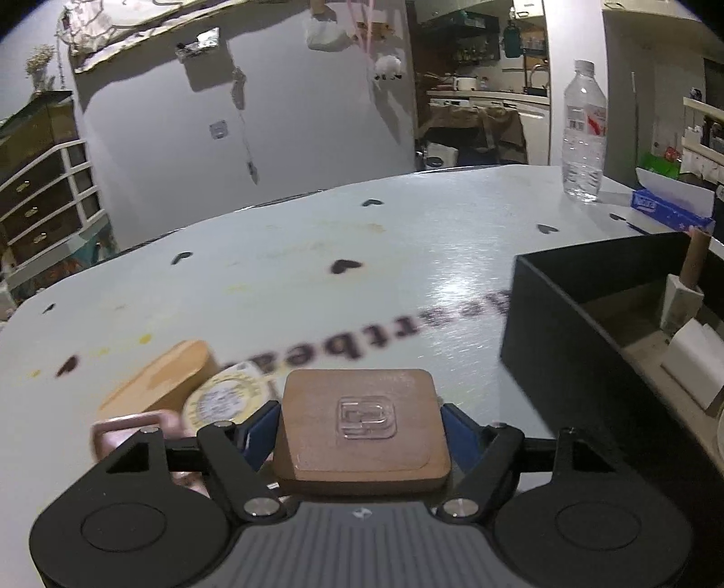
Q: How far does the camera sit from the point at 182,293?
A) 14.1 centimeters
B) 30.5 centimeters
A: B)
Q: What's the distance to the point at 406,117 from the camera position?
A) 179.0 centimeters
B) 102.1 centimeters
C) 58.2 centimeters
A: B)
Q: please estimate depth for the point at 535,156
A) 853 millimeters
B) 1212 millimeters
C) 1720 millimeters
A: C)
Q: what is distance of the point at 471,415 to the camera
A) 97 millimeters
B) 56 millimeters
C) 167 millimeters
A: C)
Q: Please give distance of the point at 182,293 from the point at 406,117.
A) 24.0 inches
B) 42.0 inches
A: B)
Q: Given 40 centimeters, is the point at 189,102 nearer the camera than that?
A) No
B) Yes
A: A)
